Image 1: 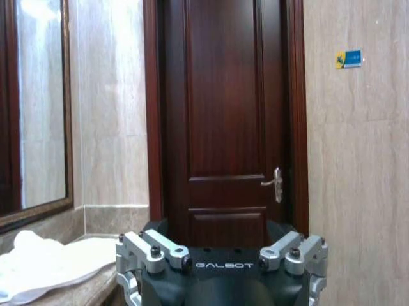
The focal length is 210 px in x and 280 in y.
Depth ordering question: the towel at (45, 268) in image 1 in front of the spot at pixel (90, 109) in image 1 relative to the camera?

yes

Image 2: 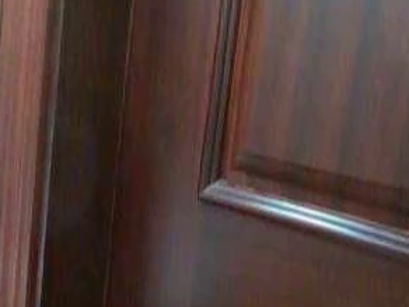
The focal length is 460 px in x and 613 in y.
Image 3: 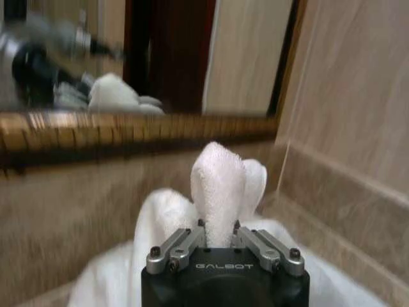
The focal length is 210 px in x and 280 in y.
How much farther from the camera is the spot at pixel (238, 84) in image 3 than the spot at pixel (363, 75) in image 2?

266 millimeters

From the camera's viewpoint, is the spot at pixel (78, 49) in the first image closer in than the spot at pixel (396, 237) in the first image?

no

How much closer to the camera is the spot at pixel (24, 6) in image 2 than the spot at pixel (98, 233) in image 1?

652 millimeters

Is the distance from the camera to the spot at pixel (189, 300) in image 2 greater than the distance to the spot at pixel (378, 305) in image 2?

yes

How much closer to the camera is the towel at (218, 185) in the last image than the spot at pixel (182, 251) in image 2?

325 millimeters

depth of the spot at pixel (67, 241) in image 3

252 millimeters

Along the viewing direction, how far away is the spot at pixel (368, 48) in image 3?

447 millimeters

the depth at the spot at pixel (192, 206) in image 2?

511 millimeters

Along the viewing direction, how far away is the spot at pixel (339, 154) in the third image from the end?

1051 millimeters

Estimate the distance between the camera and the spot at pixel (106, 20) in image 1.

1172 millimeters

